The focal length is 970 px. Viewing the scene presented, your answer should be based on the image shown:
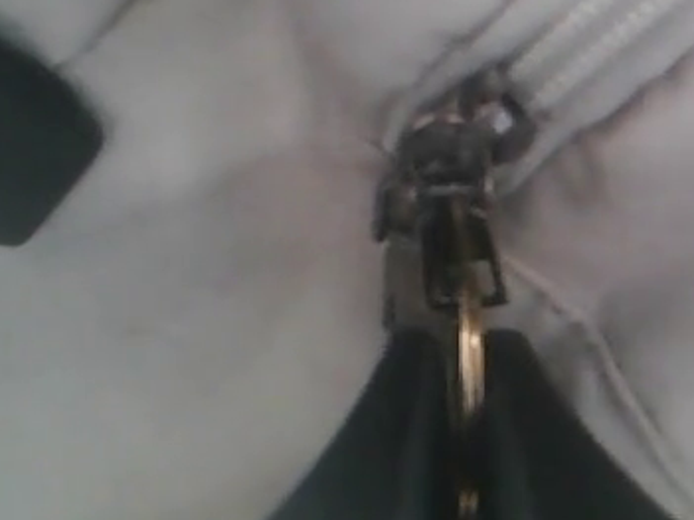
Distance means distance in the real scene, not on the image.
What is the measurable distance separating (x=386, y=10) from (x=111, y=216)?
53mm

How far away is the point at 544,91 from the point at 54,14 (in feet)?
0.21

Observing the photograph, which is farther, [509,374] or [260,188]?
[260,188]

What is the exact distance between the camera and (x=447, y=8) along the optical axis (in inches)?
4.03

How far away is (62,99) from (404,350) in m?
0.06

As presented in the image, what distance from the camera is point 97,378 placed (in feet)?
0.46

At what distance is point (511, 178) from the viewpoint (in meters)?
0.11

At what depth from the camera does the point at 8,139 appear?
0.415ft

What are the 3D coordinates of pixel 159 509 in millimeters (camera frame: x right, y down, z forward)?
(-25, 33, 138)

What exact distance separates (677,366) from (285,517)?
0.166 feet

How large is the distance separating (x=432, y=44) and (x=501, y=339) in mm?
35

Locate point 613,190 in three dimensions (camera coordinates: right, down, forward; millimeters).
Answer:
(30, -8, 108)

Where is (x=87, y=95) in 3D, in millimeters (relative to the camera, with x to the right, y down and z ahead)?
(-34, -22, 131)

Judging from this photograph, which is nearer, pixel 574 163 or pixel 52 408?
pixel 574 163

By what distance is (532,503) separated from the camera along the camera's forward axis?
8.1 cm

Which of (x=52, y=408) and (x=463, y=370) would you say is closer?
(x=463, y=370)

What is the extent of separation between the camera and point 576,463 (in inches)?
3.40

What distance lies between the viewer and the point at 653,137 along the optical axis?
0.343 ft

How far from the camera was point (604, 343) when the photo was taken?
11.3cm

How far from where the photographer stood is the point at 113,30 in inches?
4.97
